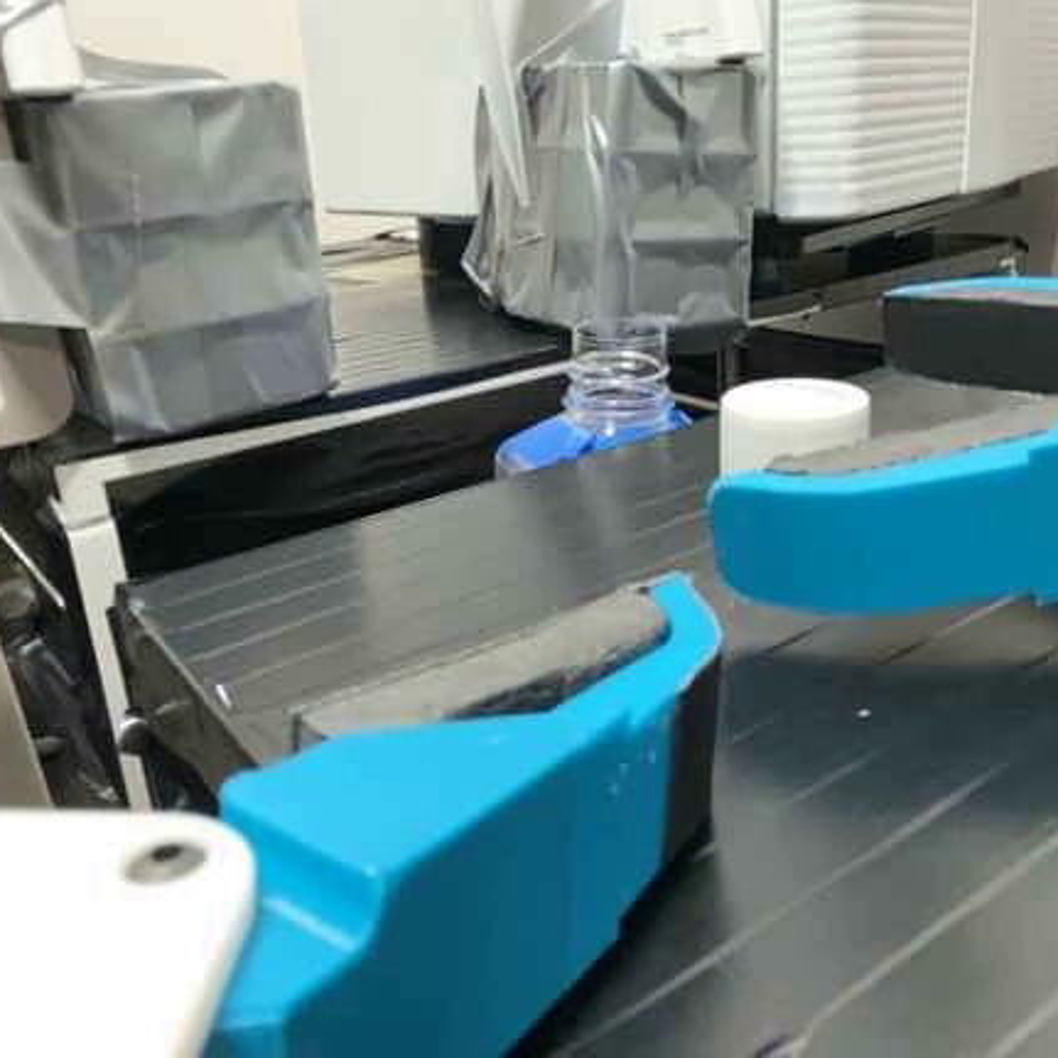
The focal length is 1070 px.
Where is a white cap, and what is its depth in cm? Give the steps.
Pixel: (779, 418)
Endpoints: (719, 431), (870, 409)
Span in the image = √((870 − 719)² + (431 − 409)²) = 153 px
Physical span ≈ 3.9 cm
Distance = focal length × physical span / span in the image = 1070 × 3.9 / 153 = 27.3 cm
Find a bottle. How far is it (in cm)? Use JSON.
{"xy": [619, 406], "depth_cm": 37.1}
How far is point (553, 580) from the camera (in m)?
0.249
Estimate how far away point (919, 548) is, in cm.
16.7
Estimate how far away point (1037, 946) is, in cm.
13.6
